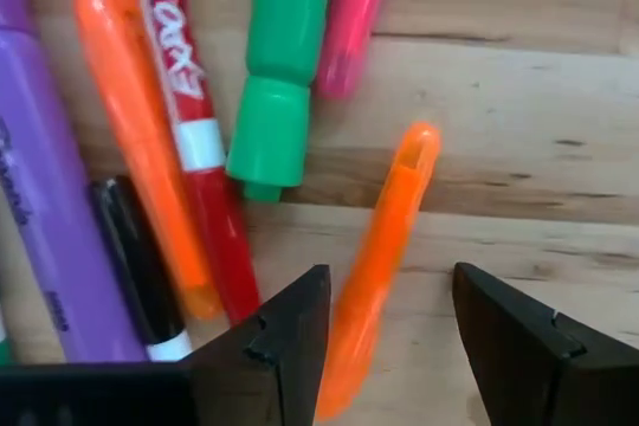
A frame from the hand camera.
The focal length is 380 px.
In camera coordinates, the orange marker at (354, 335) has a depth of 10.7 cm.
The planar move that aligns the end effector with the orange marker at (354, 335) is 1.2 cm left and 1.4 cm down.
